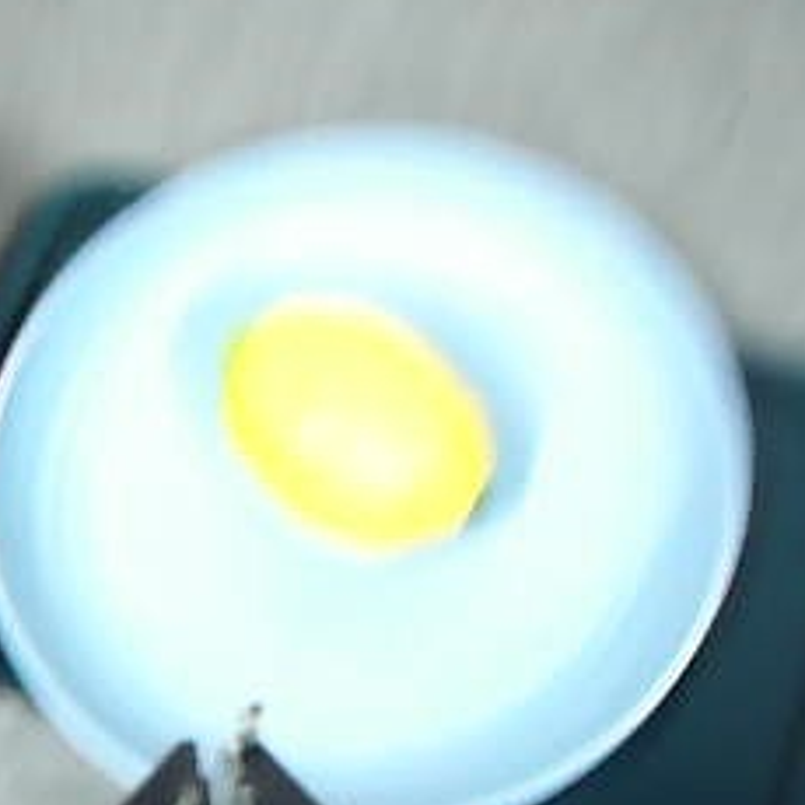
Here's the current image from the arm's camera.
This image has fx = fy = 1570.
Could you tell me the width of the lemon at (348, 414)? Use centimeters. Just the number. 7.3
depth of the plate at (442, 684)
Use centimeters. Just the number. 40.2
